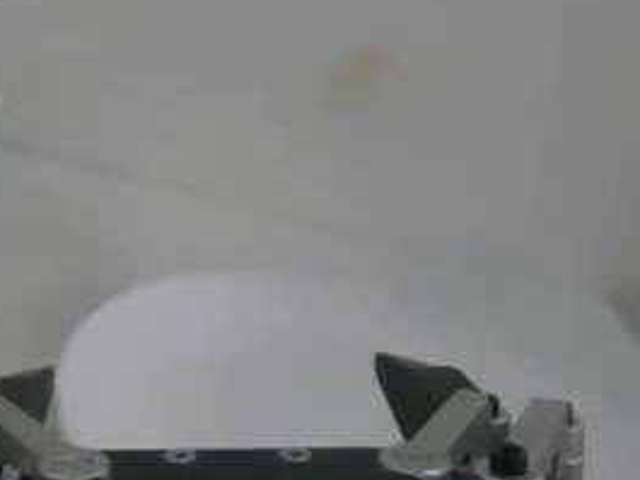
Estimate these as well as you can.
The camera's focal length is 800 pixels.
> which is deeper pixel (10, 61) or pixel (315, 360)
pixel (10, 61)
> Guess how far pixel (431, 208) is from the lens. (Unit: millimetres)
759
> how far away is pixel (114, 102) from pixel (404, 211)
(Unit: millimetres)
287
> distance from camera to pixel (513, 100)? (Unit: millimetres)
727
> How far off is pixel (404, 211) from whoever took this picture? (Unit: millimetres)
760
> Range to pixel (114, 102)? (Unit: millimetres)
724
